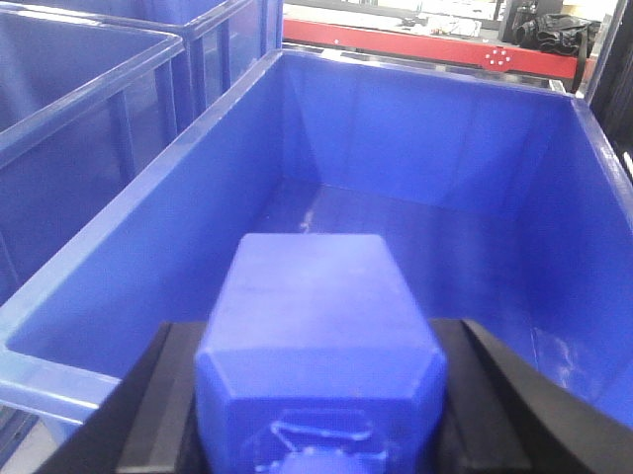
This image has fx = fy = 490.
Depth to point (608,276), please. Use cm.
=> ~35.6 cm
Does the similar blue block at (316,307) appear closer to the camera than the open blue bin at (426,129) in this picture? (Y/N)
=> Y
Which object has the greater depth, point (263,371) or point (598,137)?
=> point (598,137)
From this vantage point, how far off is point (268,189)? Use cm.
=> ~58.8 cm
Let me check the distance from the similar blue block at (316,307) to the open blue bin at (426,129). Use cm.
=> ~51.3 cm
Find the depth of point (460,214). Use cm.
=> ~60.5 cm
